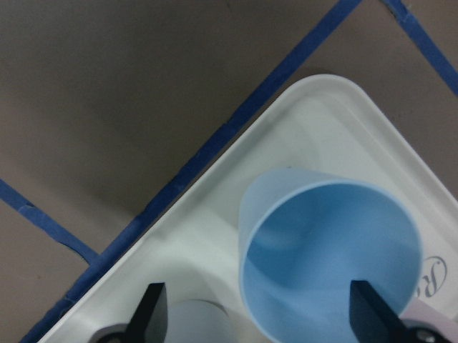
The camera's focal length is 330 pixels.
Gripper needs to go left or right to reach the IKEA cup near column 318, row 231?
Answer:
From what I can see, right.
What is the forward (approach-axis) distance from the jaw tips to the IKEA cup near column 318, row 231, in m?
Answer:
0.053 metres from the fingertips.
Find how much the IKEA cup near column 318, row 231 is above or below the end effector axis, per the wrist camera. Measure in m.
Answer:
Offset is 0.014 metres up.
